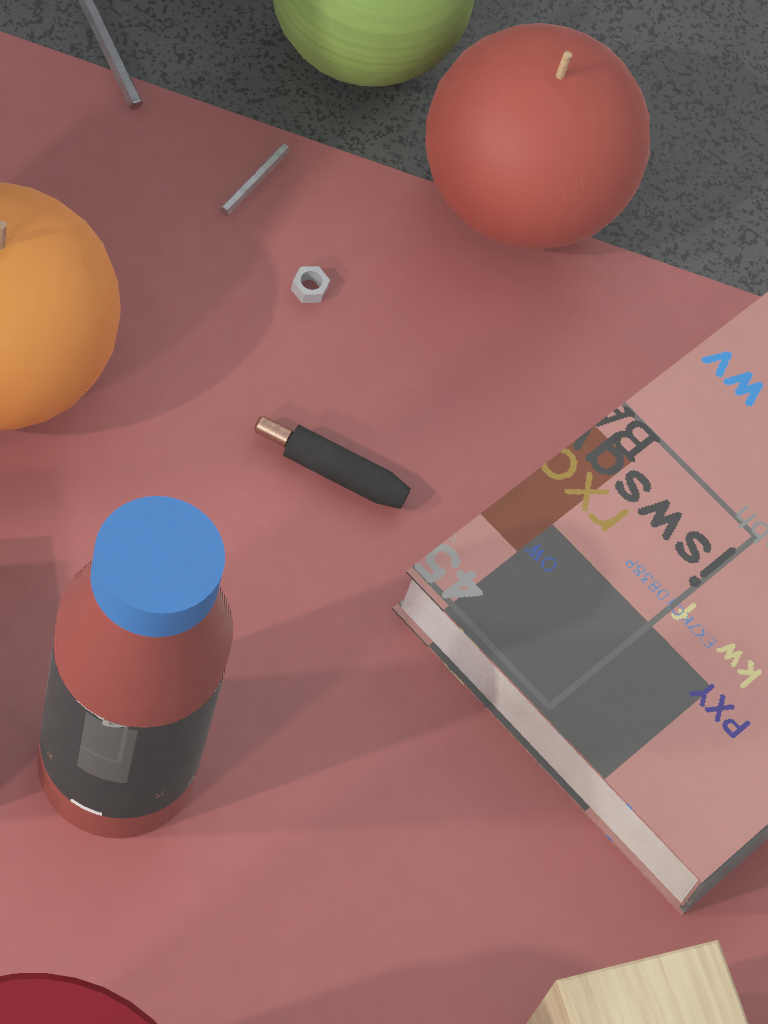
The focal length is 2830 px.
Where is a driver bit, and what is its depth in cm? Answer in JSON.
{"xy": [255, 179], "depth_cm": 84.8}
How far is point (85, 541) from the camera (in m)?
0.787
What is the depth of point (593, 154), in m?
0.810
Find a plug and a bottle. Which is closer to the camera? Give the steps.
Plug: pixel (336, 463), depth ≈ 80.1 cm
Bottle: pixel (135, 670), depth ≈ 66.3 cm
Comparison: 66.3 < 80.1
Closer: bottle
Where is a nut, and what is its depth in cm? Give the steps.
Location: (312, 276)
Opposite edges: (295, 276), (325, 292)
Size in pixels = √((325 - 295)² + (292 - 276)²) = 34 px
Real size ≈ 1.0 cm
Depth = focal length · real size / size in pixels = 2830 · 1.0 / 34 = 83.2 cm
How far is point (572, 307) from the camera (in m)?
0.849
